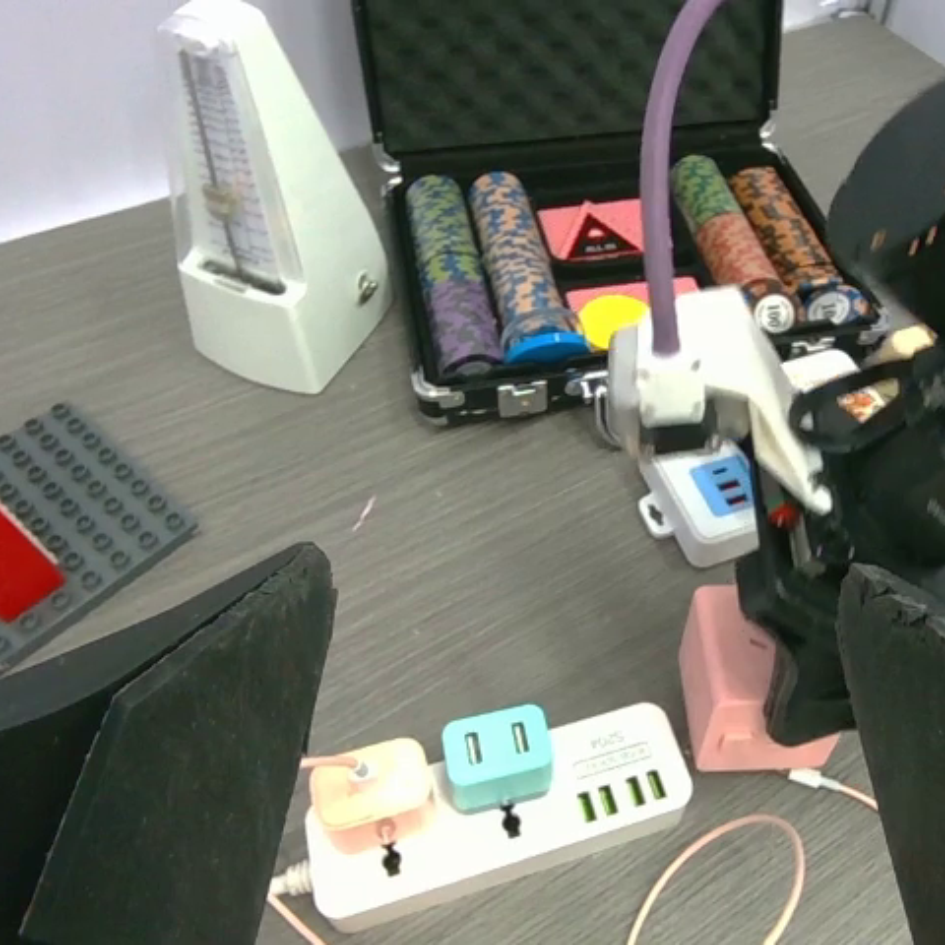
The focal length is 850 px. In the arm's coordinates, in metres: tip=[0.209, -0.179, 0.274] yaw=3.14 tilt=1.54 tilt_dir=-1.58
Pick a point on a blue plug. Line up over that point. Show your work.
Blue plug: pixel (495, 747)
Where the gripper would land: (557, 906)
Error right in the image: about -0.026 m
Error up in the image: about 0.040 m
Image right, in the arm's axes = (cos(yaw), sin(yaw)) = (cos(3.14), sin(3.14)) = (-1.000, 0.002)
Image up, in the arm's axes = (-sin(yaw), cos(yaw)) = (-0.002, -1.000)
Move = error right * image right + error up * image up = -0.026 * (-1.000, 0.002) + 0.040 * (-0.002, -1.000) = (0.026, -0.040) m
Goal = tip + move = (0.209, -0.179) + (0.026, -0.040) = (0.235, -0.219) m
Length of the move = sqrt(0.026^2 + (-0.040)^2) = 0.048 m
Lined up to begin with (within 0.02 m)? 0.048 >= 0.02, so no
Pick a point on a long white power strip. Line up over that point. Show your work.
Long white power strip: pixel (623, 786)
Where the gripper would land: (557, 906)
Error right in the image: about 0.027 m
Error up in the image: about 0.041 m
Image right, in the arm's axes = (cos(yaw), sin(yaw)) = (cos(3.14), sin(3.14)) = (-1.000, 0.002)
Image up, in the arm's axes = (-sin(yaw), cos(yaw)) = (-0.002, -1.000)
Move = error right * image right + error up * image up = 0.027 * (-1.000, 0.002) + 0.041 * (-0.002, -1.000) = (-0.027, -0.041) m
Goal = tip + move = (0.209, -0.179) + (-0.027, -0.041) = (0.182, -0.220) m
Length of the move = sqrt((-0.027)^2 + (-0.041)^2) = 0.049 m
Lined up to begin with (within 0.02 m)? 0.049 >= 0.02, so no
